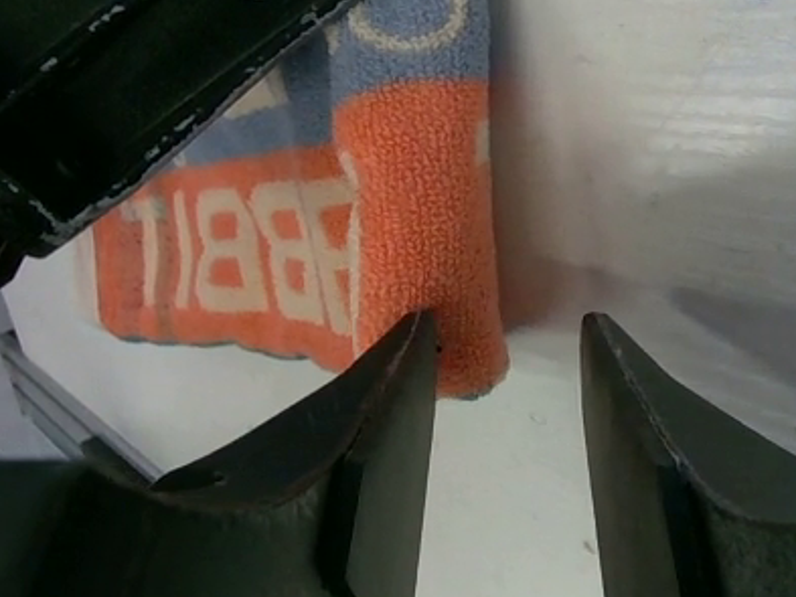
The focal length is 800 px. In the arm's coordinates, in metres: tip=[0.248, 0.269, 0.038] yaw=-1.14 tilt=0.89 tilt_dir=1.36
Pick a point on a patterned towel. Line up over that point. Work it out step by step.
Patterned towel: pixel (325, 213)
Going straight down, the gripper lands at: (605, 282)
Error right in the picture ≈ -0.075 m
Error up in the picture ≈ 0.002 m
Picture right, in the arm's axes = (cos(yaw), sin(yaw)) = (cos(-1.14), sin(-1.14)) = (0.418, -0.909)
Picture up, in the arm's axes = (-sin(yaw), cos(yaw)) = (0.909, 0.418)
Move = error right × picture right + error up × picture up = -0.075 × (0.418, -0.909) + 0.002 × (0.909, 0.418) = (-0.030, 0.069) m
New position = tip + move = (0.248, 0.269) + (-0.030, 0.069) = (0.218, 0.338) m
Length of the move = √((-0.030)² + 0.069²) = 0.075 m
Already lined up (within 0.02 m)? 0.075 ≥ 0.02, so no
